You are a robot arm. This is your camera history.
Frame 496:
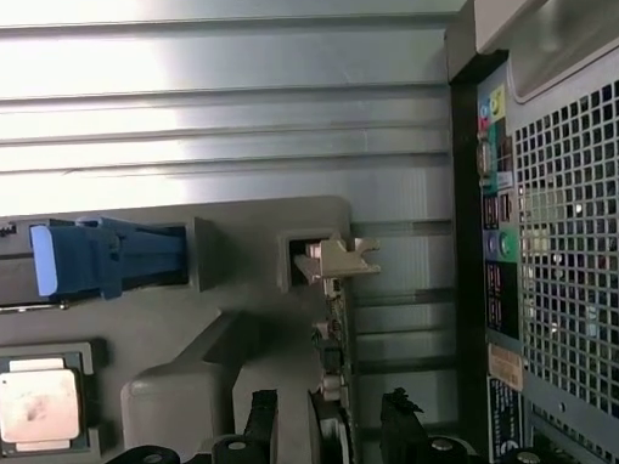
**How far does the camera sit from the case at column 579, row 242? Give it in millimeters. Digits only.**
175

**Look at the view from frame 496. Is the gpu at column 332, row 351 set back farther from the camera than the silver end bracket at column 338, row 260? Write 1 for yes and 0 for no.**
1

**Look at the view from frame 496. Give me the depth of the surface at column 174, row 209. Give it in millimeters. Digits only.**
270

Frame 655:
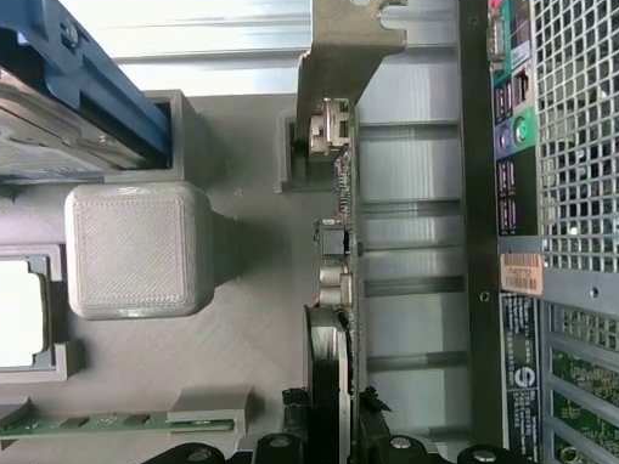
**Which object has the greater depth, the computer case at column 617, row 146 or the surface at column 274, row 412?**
surface at column 274, row 412

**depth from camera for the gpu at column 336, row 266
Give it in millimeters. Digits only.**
152

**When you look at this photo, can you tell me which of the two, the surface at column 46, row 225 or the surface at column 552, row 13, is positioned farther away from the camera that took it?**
surface at column 46, row 225

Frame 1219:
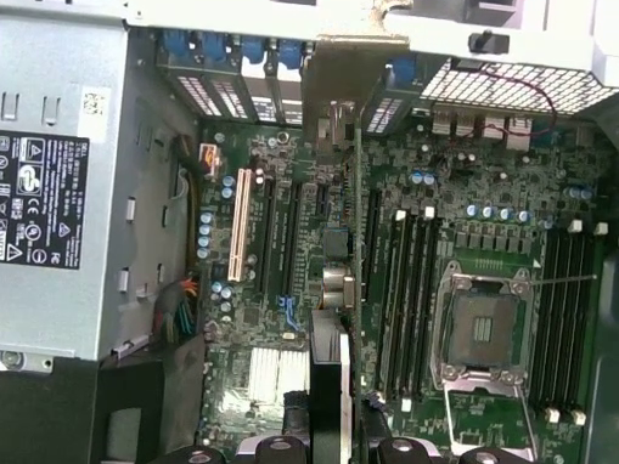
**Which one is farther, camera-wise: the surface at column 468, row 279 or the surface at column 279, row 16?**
surface at column 468, row 279

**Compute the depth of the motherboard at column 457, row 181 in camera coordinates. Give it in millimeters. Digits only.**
379

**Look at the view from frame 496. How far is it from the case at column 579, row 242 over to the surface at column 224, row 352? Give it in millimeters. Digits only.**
139

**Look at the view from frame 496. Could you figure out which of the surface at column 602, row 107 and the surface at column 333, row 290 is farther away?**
surface at column 333, row 290

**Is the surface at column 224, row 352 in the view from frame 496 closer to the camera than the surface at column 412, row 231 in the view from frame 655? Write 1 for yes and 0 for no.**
1

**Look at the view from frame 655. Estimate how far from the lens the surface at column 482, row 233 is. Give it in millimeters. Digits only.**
234

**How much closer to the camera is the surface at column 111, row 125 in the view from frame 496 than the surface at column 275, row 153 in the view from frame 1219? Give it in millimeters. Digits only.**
107

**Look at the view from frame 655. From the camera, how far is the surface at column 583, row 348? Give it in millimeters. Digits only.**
201

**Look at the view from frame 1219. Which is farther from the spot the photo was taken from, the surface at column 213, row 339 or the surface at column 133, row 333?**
surface at column 213, row 339

